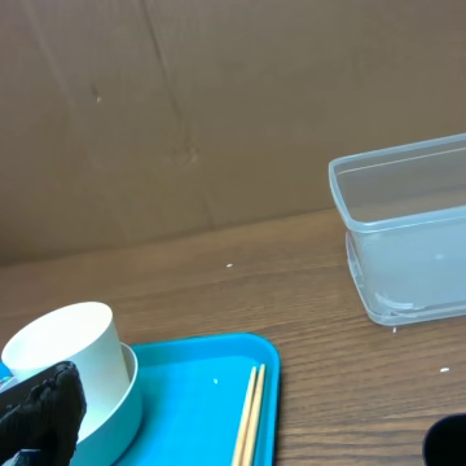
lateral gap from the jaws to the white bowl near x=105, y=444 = 12 cm left
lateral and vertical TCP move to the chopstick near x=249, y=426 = 2 cm left; 18 cm down
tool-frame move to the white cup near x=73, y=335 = 16 cm left; 13 cm down; 18 cm forward
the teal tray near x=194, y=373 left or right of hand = left
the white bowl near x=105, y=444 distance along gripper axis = 13 cm
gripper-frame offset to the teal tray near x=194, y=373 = 8 cm left; 20 cm down; 21 cm forward
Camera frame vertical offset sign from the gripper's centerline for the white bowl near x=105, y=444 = down
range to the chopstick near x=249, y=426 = 30 cm
